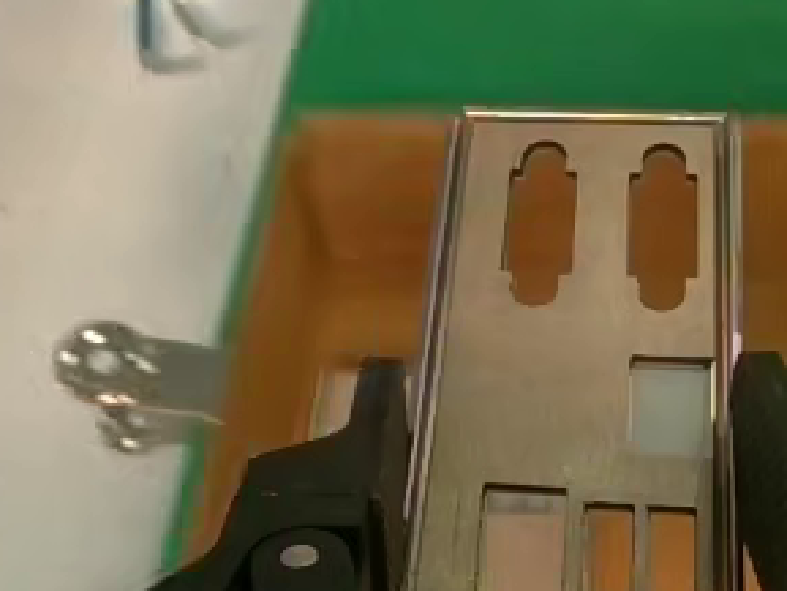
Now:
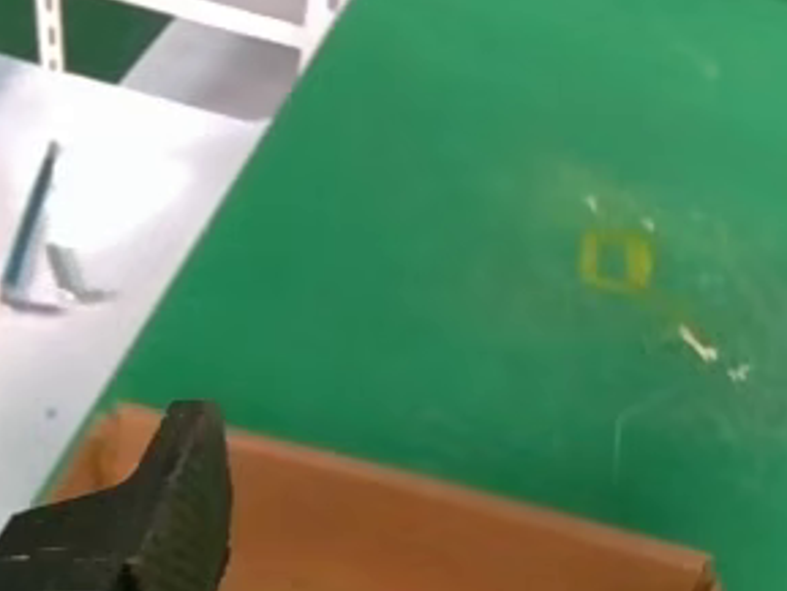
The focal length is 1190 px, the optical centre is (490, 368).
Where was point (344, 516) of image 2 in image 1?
hidden
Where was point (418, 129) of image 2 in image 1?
out of view
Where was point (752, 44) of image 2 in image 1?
out of view
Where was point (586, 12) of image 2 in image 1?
out of view
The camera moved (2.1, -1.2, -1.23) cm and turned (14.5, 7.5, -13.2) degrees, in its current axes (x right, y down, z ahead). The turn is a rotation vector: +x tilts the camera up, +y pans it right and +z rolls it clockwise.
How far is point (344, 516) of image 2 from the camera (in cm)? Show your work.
In image 1: hidden, so can't triangulate
Estimated depth ≈ 34.7 cm
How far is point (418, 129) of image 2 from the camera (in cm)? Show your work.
In image 1: out of view, so can't triangulate
Estimated depth ≈ 55.8 cm
